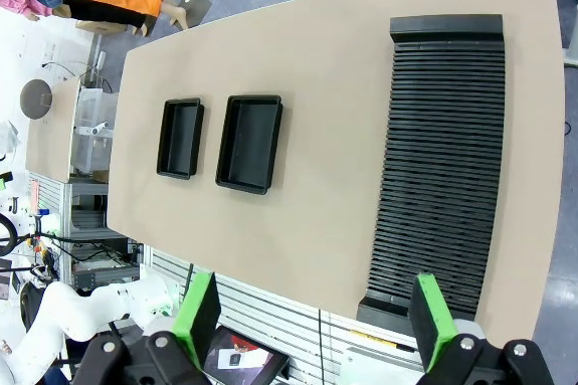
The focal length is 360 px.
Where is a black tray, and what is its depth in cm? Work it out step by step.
Position in the image: (252, 118)
Endpoints: (242, 190), (256, 96)
Span in the image = √((256 - 242)² + (190 - 96)²) = 95 px
Physical span ≈ 19.0 cm
Distance = focal length × physical span / span in the image = 360 × 19.0 / 95 = 72.0 cm
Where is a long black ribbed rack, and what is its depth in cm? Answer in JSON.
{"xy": [440, 183], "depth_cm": 49.8}
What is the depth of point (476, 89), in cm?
47.1
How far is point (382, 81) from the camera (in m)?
0.575
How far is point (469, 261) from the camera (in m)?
0.469
